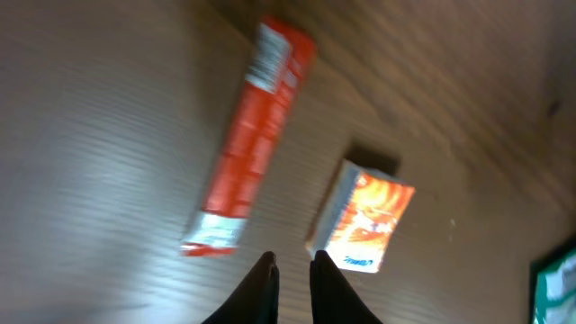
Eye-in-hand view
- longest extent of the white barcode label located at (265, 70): 34 millimetres
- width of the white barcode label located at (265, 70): 17 millimetres
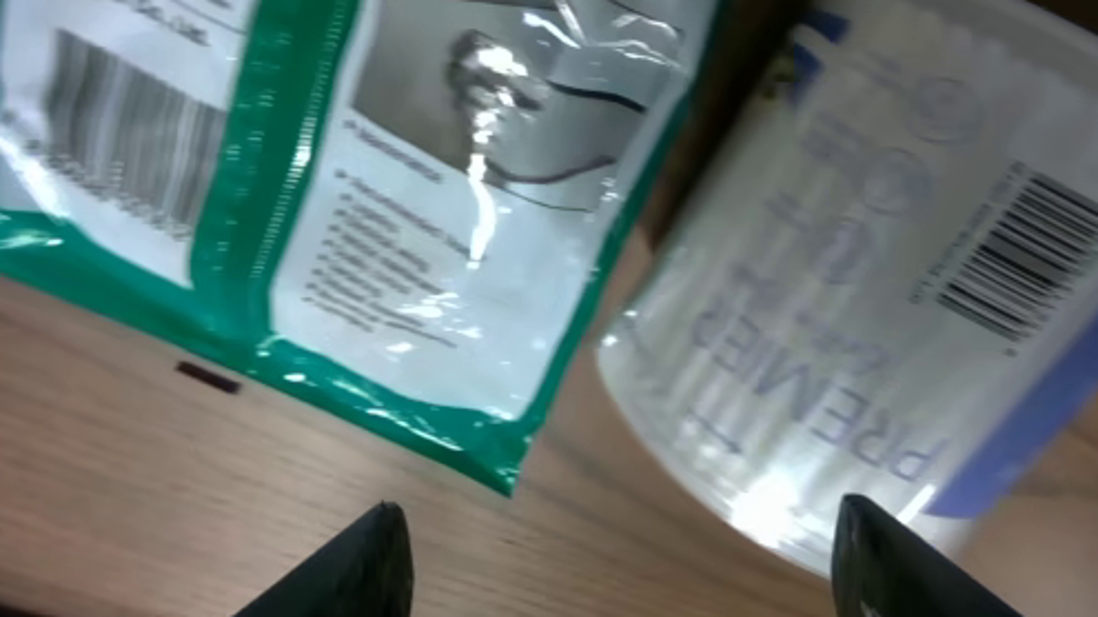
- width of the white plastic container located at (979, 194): 67 millimetres
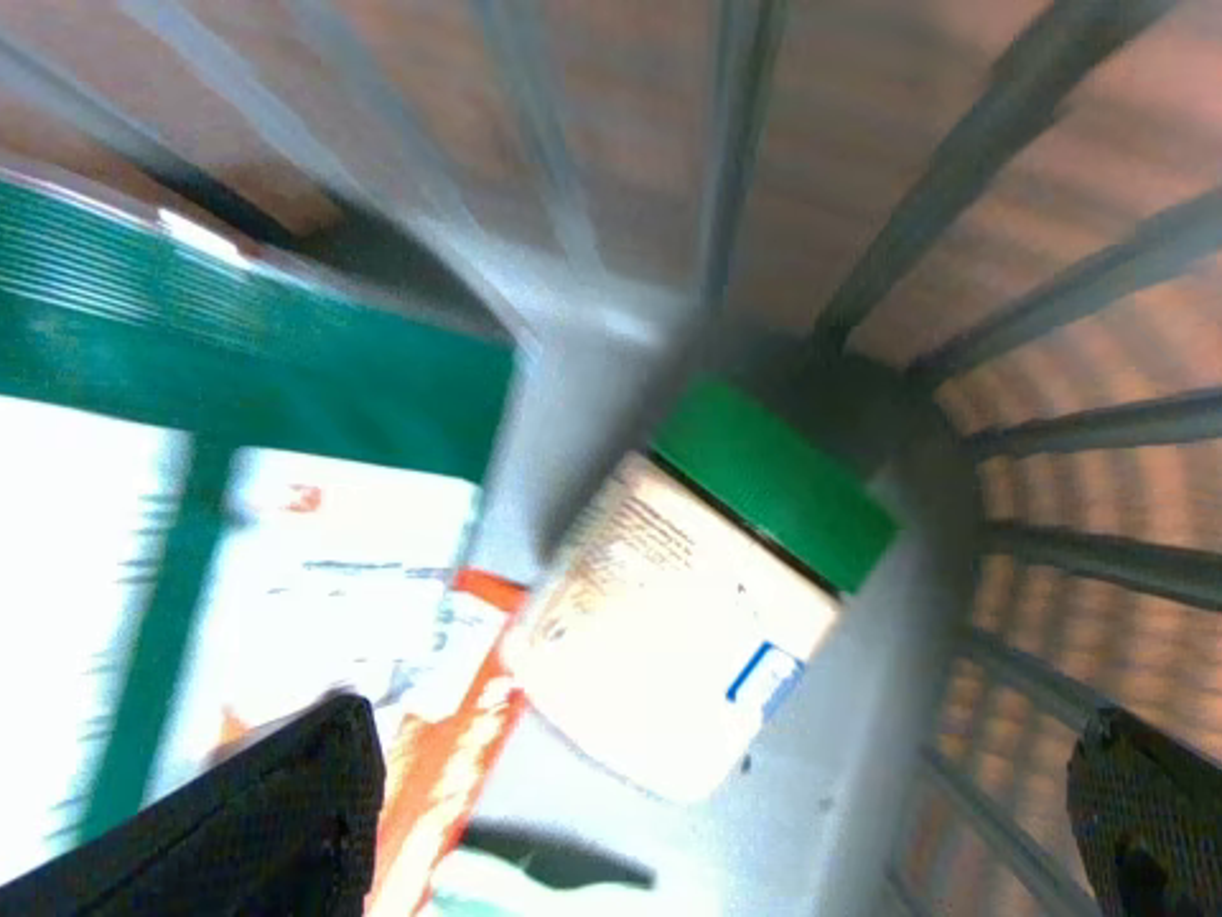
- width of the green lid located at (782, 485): 23 millimetres
